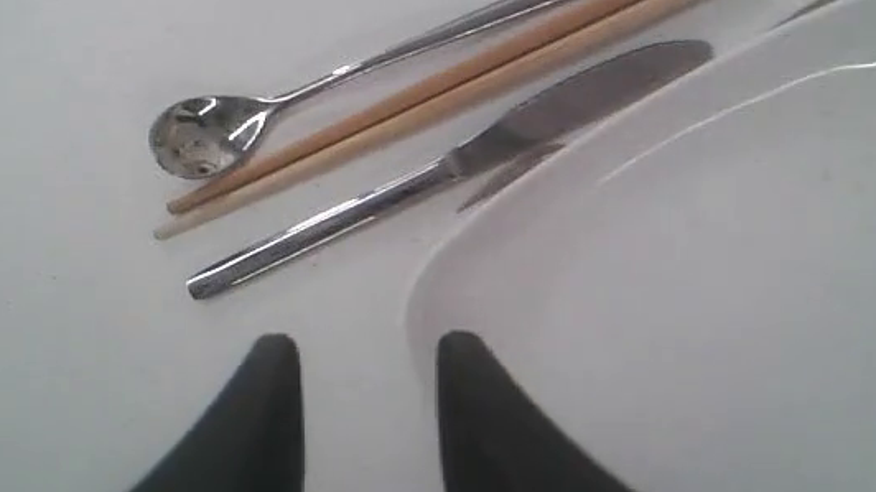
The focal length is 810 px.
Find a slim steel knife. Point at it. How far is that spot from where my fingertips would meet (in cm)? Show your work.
Where the fingertips would meet: at (367, 456), depth ≈ 12.0 cm
Slim steel knife: at (598, 91), depth ≈ 30.8 cm
Forward = object depth − fingertip depth = 30.8 − 12.0 = 18.8 cm
Right of the fingertips ≈ 9.0 cm
Down from the fingertips ≈ -8.5 cm
Distance = √(forward² + right² + down²) = √(18.8² + 9.0² + (-8.5)²) = 22.5 cm
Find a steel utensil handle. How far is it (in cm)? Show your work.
Position in the image: (338, 219)
Opposite edges: (188, 291), (448, 170)
Size in pixels = √((448 − 188)² + (291 − 170)²) = 287 px
Physical size ≈ 11.0 cm
Depth = focal length × physical size ÷ size in pixels = 810 × 11.0 ÷ 287 = 31.0 cm
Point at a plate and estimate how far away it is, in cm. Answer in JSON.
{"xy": [675, 285], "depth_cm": 30.5}
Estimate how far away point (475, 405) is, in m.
0.11
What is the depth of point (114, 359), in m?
0.31
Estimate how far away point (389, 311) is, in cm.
30.8
